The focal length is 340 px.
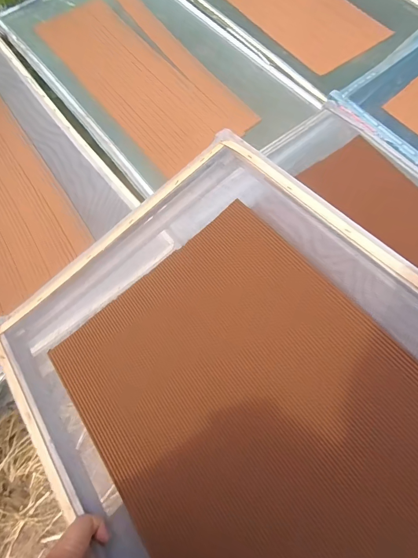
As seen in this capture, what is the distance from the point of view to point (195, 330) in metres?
0.60

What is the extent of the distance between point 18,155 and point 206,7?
0.91 metres

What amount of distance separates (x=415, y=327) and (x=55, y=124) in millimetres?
1134

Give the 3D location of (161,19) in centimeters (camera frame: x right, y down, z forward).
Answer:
(-19.0, -104.5, 131.4)

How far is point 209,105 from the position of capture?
1196mm

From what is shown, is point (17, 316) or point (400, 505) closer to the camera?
point (400, 505)

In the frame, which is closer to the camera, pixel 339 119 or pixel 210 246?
pixel 210 246

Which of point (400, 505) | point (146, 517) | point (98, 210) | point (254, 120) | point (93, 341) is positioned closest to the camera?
point (400, 505)

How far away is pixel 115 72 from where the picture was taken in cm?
123.3

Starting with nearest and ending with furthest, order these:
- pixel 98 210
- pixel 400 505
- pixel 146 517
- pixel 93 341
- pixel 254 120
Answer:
pixel 400 505 < pixel 146 517 < pixel 93 341 < pixel 98 210 < pixel 254 120

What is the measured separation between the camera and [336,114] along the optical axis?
1054 mm

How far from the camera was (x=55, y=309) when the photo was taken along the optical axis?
0.68 meters

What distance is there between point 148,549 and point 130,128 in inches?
44.10

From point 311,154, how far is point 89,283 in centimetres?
76.8

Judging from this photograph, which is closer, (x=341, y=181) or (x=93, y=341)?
(x=93, y=341)

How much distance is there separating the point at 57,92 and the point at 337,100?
948 millimetres

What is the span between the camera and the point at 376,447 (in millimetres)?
479

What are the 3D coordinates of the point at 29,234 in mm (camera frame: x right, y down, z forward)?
(-551, -137, 1028)

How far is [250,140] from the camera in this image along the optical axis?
122.8cm

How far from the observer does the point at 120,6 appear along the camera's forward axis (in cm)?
128.7

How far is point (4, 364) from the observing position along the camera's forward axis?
24.83 inches

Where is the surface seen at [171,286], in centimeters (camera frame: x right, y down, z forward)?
(-7.0, 1.3, 62.4)

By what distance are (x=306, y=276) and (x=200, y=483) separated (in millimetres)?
358
